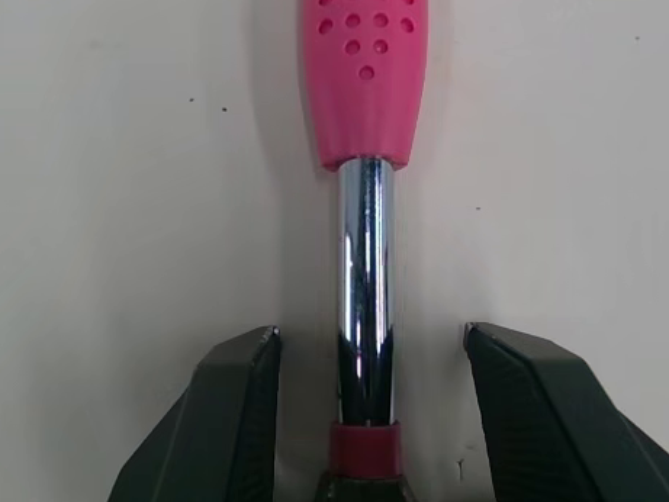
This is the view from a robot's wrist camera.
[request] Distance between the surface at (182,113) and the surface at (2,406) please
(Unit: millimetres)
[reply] About 59 millimeters.
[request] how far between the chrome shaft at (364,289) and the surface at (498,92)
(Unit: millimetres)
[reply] About 43 millimeters.
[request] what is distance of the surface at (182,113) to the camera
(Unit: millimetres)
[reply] About 102 millimeters.
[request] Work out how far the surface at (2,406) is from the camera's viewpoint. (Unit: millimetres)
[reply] About 93 millimeters.
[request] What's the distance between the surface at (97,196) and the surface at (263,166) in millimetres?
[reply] About 29 millimeters.
